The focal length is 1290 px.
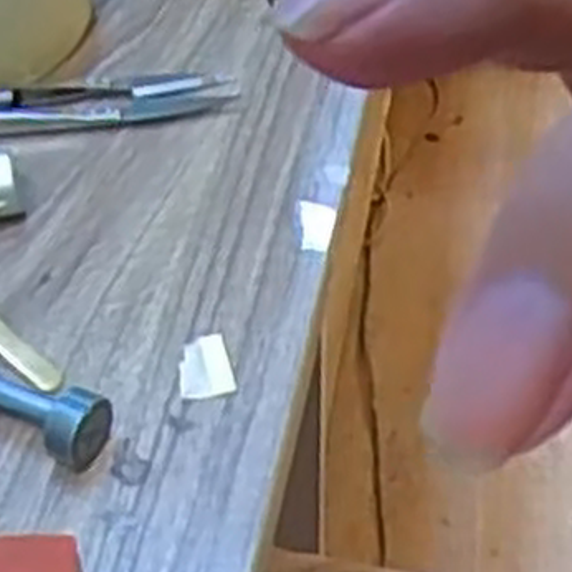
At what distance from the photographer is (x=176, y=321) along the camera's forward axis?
338 mm

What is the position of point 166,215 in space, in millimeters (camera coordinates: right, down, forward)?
(-34, -20, 366)

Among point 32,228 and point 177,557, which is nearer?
point 177,557

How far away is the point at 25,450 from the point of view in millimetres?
307

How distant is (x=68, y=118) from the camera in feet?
1.293

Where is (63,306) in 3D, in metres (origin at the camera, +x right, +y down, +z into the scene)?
(-0.059, 0.005, 0.342)

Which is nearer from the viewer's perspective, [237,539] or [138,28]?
[237,539]

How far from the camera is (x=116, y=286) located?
34.7 cm

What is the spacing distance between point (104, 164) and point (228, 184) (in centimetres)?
3.9

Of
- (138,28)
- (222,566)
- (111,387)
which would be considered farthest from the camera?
(138,28)

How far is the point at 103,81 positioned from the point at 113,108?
0.056 feet

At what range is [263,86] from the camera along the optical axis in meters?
0.402

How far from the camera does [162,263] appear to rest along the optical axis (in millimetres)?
353

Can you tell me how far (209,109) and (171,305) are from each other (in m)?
0.081

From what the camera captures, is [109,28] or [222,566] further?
[109,28]

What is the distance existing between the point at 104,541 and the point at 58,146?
0.477 feet

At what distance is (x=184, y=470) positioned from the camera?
0.997ft

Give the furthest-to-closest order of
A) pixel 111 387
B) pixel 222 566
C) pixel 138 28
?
pixel 138 28
pixel 111 387
pixel 222 566

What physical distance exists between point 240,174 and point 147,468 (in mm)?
109

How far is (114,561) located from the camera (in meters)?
0.286

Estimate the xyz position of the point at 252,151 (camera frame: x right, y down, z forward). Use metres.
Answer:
(-0.010, -0.040, 0.386)

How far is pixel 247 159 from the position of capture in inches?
15.13
